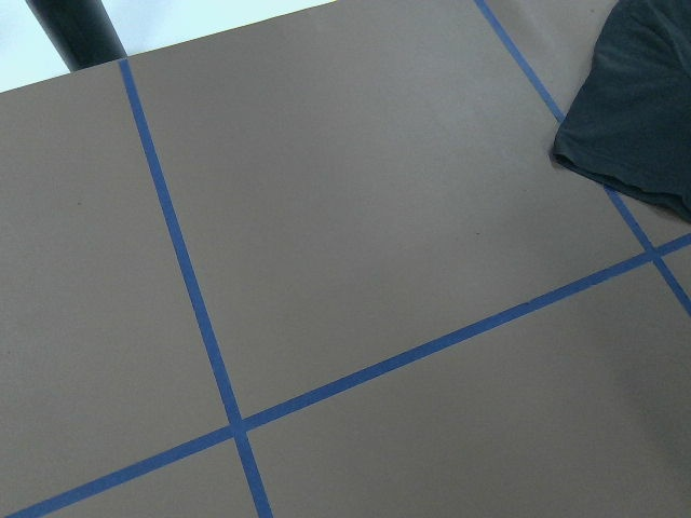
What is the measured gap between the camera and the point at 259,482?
38.4cm

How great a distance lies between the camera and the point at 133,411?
0.400 m

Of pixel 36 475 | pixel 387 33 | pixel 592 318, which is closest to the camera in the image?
pixel 36 475

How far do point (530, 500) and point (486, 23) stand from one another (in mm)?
491

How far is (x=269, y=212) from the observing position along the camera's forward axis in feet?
1.543

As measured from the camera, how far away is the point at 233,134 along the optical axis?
0.501 metres

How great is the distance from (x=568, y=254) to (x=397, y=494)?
10.31 inches

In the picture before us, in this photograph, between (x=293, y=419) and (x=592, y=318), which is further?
(x=592, y=318)

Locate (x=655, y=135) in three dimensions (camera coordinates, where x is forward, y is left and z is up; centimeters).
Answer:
(51.5, -31.9, 13.0)

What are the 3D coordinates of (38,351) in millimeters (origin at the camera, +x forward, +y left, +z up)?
(415, 255, -74)

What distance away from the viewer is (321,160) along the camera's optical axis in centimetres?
49.3

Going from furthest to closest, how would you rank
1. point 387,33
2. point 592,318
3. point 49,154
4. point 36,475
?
point 387,33
point 49,154
point 592,318
point 36,475

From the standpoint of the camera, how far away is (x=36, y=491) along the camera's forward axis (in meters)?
0.376

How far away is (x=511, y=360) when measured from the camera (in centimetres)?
42.5

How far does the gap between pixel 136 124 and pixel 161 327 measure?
21.4cm

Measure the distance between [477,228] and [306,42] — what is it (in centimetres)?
27.8

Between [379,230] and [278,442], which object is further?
[379,230]

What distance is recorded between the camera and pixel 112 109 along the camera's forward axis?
1.664ft

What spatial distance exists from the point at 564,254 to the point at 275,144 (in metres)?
0.295

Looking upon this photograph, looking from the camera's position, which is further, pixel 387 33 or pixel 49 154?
pixel 387 33

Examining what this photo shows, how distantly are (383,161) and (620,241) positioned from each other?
0.773 ft

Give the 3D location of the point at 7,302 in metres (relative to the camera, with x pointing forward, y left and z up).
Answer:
(0.429, 0.291, -0.035)

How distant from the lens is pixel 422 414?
40.7 centimetres
